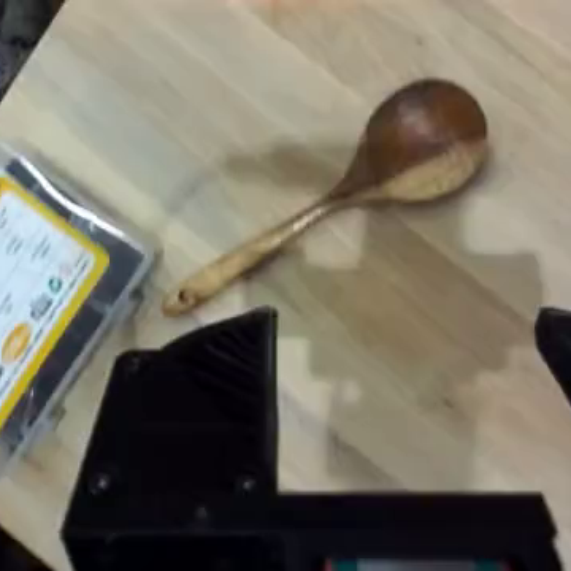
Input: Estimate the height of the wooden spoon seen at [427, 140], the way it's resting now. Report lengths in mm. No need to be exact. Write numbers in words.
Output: Seventeen millimetres
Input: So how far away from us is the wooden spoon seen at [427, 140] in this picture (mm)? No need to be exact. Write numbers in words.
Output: Three hundred sixty-seven millimetres
